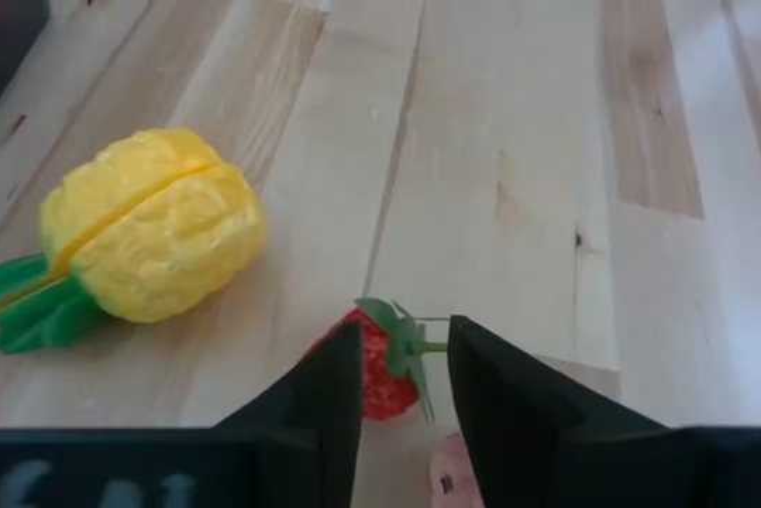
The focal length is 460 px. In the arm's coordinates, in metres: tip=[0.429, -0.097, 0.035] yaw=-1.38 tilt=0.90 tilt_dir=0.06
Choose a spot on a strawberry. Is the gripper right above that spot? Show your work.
Strawberry: at (395, 345)
Where the gripper would land: (400, 342)
Offset right in the picture ≈ -0.001 m
Offset up in the picture ≈ -0.001 m
Picture right, in the arm's axes = (cos(yaw), sin(yaw)) = (cos(-1.38), sin(-1.38)) = (0.190, -0.982)
Picture up, in the arm's axes = (-sin(yaw), cos(yaw)) = (0.982, 0.190)
Move = offset right × picture right + offset up × picture up = -0.001 × (0.190, -0.982) + (-0.001) × (0.982, 0.190) = (-0.001, 0.001) m
Target = tip + move = (0.429, -0.097) + (-0.001, 0.001) = (0.428, -0.096) m
Length of the move = √((-0.001)² + 0.001²) = 0.001 m
Lined up (within 0.02 m)? 0.001 < 0.02, so yes
